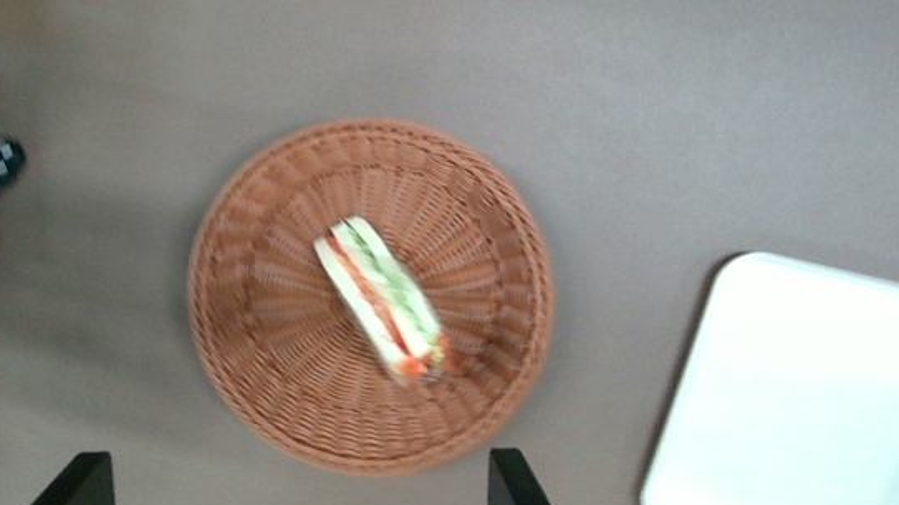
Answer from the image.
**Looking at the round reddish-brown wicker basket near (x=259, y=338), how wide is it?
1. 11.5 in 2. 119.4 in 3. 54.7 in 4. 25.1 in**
1

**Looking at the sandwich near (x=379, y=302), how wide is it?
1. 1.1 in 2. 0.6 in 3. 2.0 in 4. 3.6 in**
3

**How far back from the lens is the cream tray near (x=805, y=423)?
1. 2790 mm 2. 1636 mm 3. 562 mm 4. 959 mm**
3

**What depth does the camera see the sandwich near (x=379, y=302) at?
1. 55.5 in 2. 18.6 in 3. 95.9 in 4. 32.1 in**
2

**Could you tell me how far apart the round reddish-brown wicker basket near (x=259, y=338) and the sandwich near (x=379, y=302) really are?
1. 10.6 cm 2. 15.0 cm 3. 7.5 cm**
2

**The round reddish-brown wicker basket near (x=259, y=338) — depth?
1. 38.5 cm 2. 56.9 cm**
2

